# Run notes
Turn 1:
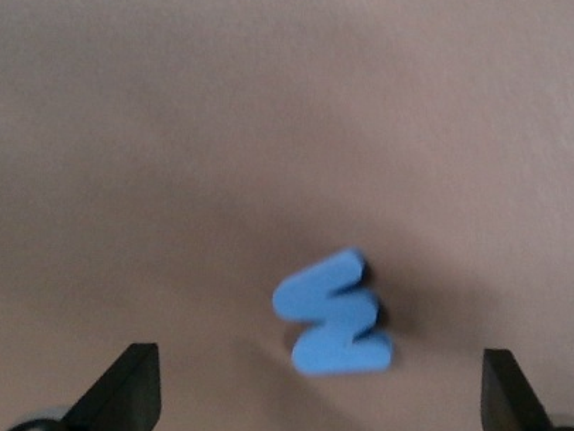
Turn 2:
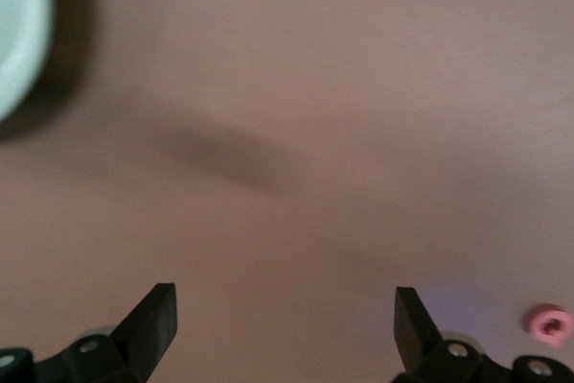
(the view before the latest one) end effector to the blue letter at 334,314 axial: 11 mm
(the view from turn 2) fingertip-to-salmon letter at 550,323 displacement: 211 mm to the right, 83 mm down, 137 mm forward
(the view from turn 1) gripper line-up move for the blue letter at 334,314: 3 mm to the right, 15 mm up
